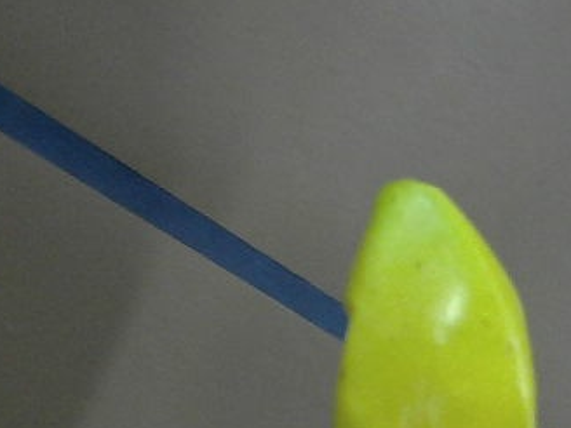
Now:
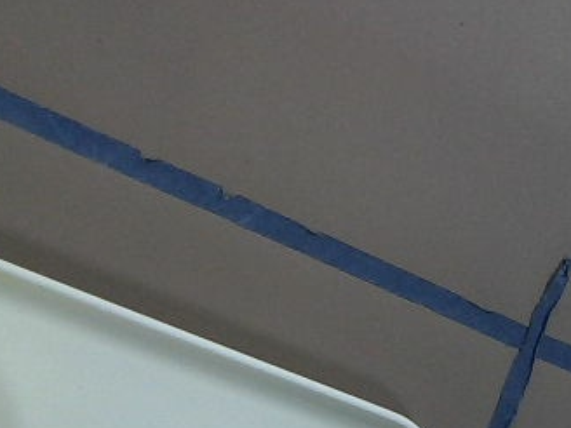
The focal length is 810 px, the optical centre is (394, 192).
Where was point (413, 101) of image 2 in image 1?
out of view
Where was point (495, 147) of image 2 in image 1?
out of view
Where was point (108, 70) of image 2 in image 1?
out of view
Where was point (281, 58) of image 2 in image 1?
out of view
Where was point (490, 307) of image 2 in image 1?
out of view
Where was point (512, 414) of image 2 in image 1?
out of view
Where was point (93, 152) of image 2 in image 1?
out of view
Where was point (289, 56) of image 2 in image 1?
out of view
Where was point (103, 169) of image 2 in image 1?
out of view
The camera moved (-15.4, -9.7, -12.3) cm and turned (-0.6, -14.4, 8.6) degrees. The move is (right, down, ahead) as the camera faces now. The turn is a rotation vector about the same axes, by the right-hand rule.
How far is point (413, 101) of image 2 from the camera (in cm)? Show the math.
Same point in image 1: out of view, so can't triangulate
Depth by eye ≈ 31.5 cm
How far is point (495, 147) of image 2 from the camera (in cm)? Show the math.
Same point in image 1: out of view, so can't triangulate
Depth by eye ≈ 32.5 cm
